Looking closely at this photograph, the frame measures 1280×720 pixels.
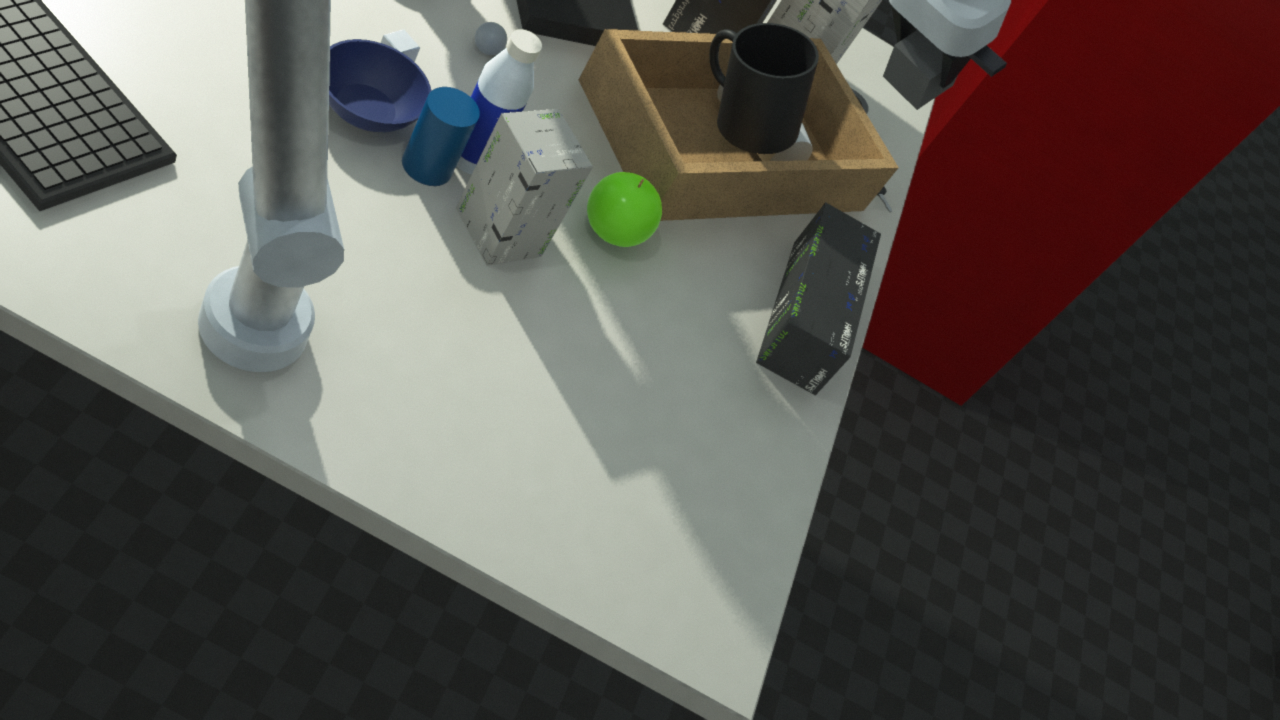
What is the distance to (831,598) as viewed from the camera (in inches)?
97.34

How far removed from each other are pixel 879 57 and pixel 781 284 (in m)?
0.494

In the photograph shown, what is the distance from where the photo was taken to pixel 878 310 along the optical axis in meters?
2.815

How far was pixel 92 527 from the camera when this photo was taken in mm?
1979

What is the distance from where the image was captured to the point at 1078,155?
2.439m

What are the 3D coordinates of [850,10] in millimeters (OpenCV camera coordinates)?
(242, -402, 1585)

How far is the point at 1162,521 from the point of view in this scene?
9.779 ft

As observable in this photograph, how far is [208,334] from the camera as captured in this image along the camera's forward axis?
1.100 m

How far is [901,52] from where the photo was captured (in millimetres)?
1087

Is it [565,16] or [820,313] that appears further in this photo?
[565,16]

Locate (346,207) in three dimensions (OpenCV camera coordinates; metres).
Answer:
(-0.269, -0.140, 1.262)

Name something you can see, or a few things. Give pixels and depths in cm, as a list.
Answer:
- box (820, 300): 135.5 cm
- bottle (501, 91): 127.3 cm

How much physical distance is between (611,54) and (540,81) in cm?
8.6

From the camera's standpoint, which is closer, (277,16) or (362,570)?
(277,16)

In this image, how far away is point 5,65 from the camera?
1172 mm

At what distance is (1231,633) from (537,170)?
7.371 feet

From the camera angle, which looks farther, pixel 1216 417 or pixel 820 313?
pixel 1216 417

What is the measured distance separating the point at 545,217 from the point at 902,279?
1.595 meters
